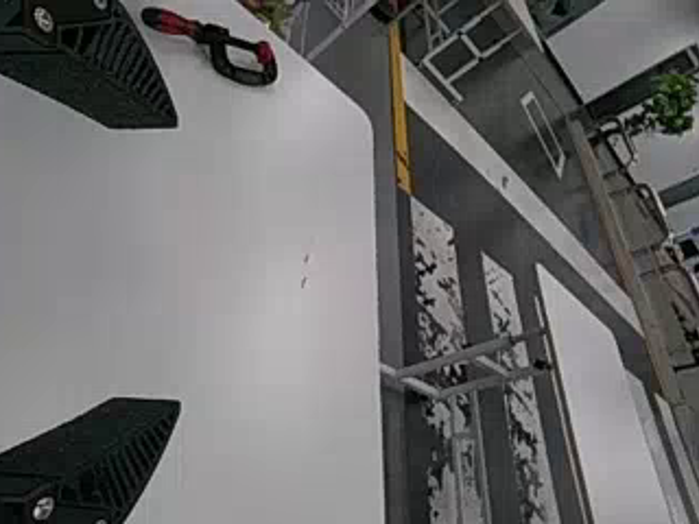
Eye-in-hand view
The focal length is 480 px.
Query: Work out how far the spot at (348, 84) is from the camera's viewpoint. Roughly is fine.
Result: 2.6 metres
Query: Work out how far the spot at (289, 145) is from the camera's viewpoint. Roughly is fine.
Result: 0.7 metres
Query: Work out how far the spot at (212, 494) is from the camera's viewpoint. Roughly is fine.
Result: 0.4 metres
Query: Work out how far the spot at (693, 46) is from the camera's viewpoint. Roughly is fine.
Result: 7.0 metres
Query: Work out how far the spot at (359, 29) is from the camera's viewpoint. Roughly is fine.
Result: 3.0 metres
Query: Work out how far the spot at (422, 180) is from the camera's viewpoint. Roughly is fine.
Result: 2.8 metres
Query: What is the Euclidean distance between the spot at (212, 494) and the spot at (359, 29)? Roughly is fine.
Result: 3.1 metres
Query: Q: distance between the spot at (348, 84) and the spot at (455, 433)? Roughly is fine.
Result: 1.8 metres
